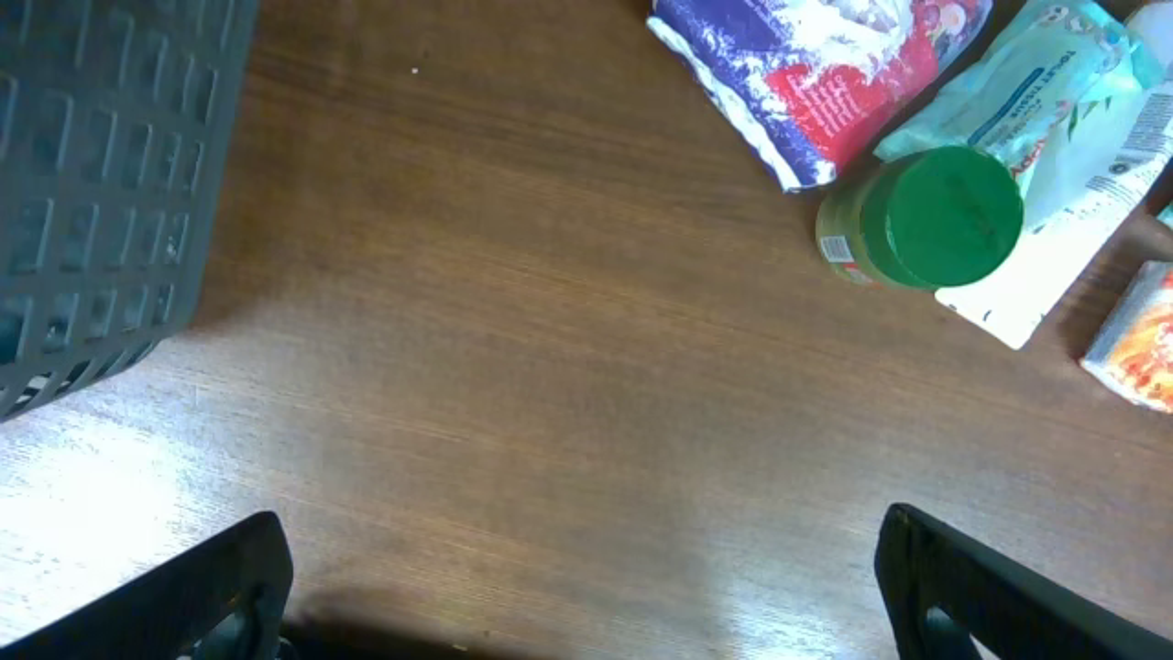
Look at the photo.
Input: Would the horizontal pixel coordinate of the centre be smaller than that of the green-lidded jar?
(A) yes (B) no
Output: (A) yes
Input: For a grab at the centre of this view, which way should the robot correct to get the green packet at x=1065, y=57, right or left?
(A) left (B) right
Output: (B) right
